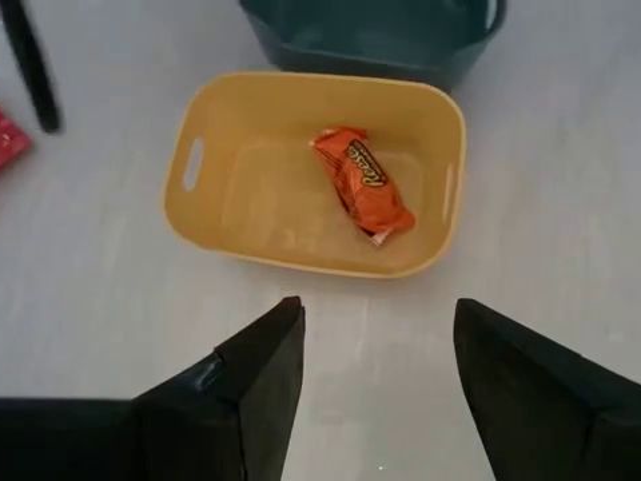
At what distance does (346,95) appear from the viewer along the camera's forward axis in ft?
0.805

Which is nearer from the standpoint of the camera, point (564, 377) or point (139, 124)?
point (564, 377)

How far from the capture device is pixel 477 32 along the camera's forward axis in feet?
0.972

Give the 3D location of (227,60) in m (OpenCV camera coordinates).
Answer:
(-0.070, -0.135, 0.328)

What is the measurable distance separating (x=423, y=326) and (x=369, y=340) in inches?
1.30

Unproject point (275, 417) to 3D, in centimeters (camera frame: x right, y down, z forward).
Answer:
(-0.8, 3.2, 7.7)

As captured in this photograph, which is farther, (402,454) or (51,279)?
(51,279)

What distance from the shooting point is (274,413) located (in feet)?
0.252

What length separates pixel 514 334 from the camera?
8.1 centimetres

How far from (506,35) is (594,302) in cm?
18.8

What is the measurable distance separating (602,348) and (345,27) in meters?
0.268

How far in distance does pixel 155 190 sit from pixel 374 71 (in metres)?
0.169

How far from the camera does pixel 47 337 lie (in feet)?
0.942

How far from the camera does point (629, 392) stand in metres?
0.059

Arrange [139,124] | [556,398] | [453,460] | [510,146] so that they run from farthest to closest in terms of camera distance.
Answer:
[139,124] > [510,146] > [453,460] > [556,398]

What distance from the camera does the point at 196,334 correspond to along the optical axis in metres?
0.272

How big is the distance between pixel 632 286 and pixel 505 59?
0.545 feet

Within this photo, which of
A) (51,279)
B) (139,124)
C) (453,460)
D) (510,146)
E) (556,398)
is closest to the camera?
(556,398)

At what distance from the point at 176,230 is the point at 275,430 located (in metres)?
0.169

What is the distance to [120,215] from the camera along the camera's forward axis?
30.4cm

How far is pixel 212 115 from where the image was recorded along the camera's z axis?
10.27 inches

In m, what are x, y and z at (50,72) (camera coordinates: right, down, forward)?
(-0.219, -0.135, 0.351)

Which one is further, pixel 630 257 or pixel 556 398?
pixel 630 257
